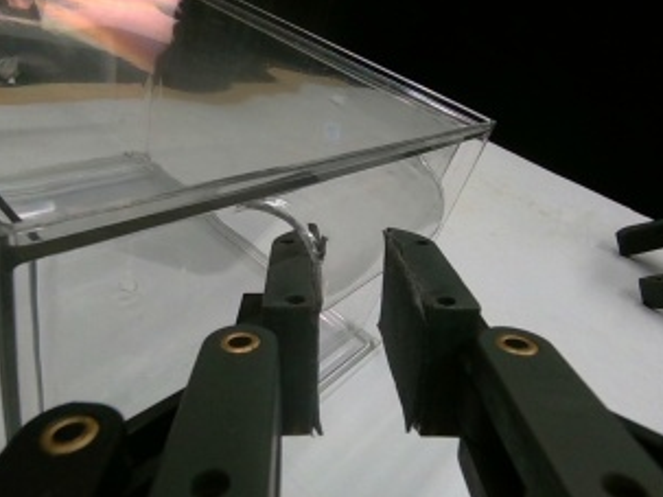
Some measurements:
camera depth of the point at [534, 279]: 13.2 inches.
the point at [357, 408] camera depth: 7.6 inches.
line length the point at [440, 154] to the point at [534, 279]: 9.0 inches.
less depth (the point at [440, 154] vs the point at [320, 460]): The point at [440, 154].
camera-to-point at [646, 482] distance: 1.9 inches.
